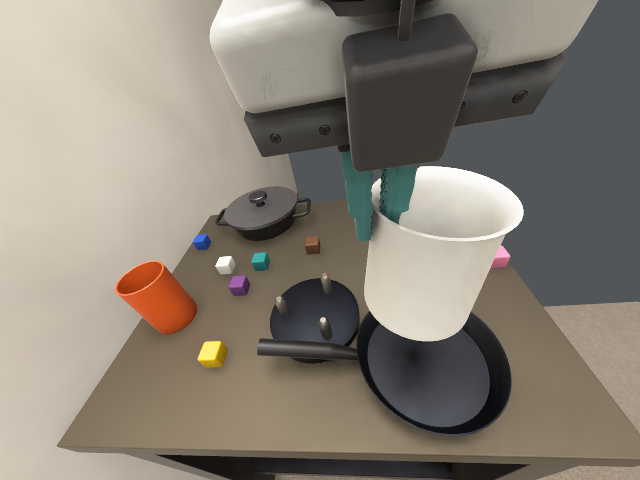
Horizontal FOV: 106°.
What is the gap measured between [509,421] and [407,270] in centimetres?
26.0

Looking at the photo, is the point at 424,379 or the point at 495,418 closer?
the point at 495,418

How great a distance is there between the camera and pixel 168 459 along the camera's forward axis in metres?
0.431

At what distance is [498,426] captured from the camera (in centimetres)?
27.4

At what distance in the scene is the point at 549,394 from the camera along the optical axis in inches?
11.33

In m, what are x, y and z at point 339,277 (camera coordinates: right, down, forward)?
(0.038, 0.073, 0.477)

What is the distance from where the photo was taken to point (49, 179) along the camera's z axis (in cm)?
39.6

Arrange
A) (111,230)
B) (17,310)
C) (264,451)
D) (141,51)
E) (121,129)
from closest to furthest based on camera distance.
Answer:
(264,451), (17,310), (111,230), (121,129), (141,51)

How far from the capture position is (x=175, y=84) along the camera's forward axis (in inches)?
28.51

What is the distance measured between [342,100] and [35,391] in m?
0.568

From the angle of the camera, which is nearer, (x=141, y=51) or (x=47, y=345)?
(x=47, y=345)

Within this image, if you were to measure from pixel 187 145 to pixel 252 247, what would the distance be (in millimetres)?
425

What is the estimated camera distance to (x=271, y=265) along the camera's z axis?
0.534 meters

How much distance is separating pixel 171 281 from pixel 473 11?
1.552 ft

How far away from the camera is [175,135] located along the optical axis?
703 millimetres

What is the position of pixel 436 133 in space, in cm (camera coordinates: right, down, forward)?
(3.6, -3.3, 7.5)

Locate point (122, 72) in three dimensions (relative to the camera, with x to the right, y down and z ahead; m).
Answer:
(-0.445, -0.377, 0.550)

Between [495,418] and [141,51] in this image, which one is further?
[141,51]

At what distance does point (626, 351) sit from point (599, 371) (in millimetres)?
165

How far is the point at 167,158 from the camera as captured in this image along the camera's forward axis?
662mm

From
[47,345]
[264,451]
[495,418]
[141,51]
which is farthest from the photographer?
[141,51]

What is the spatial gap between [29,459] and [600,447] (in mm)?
706

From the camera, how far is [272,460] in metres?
0.734
